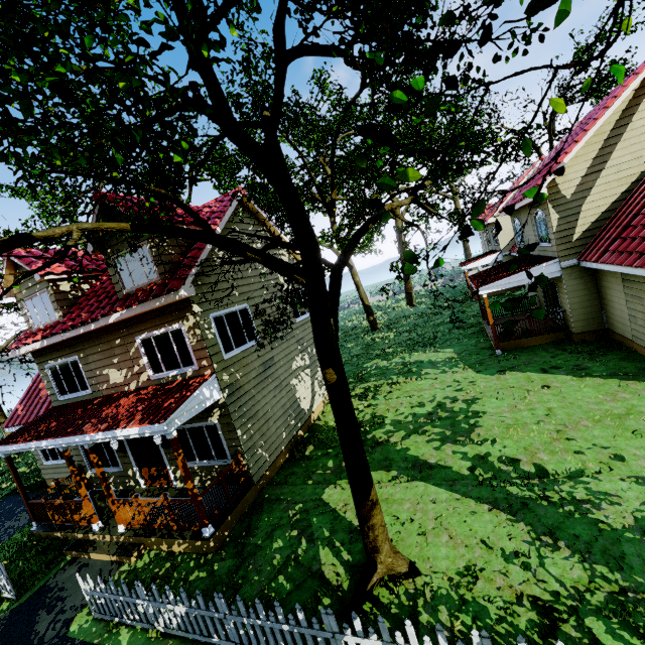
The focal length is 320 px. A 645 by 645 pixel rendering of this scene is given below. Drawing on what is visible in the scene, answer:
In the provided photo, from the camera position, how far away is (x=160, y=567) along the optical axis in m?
7.83

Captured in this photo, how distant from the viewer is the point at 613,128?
11586 mm

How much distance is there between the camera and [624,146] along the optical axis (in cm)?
1158

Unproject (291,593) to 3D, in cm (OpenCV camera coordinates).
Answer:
(-59, 516, 615)

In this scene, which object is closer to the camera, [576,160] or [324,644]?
[324,644]

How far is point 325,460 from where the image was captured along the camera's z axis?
10328mm

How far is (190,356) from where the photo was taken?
9281mm

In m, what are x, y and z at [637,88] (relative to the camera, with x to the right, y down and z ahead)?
(10.89, -8.10, 11.15)

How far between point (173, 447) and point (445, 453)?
7.02 m

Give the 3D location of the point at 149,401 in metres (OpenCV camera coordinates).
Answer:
(-4.71, 2.16, 8.80)

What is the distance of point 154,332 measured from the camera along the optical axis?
9.49 metres

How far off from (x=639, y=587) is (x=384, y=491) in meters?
4.57

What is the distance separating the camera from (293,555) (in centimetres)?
696

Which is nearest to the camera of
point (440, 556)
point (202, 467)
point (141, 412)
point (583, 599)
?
point (583, 599)

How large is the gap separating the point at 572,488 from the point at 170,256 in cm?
1100

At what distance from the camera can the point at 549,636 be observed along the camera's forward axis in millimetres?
4379

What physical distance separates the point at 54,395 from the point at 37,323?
276cm

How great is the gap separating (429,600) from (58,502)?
11.1 meters

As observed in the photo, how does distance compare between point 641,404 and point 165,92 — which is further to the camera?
point 641,404

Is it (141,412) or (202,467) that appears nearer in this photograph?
(141,412)

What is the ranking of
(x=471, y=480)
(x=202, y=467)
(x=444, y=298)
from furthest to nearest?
(x=444, y=298), (x=202, y=467), (x=471, y=480)

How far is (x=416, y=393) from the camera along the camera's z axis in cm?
1317

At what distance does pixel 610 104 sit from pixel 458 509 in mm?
14330
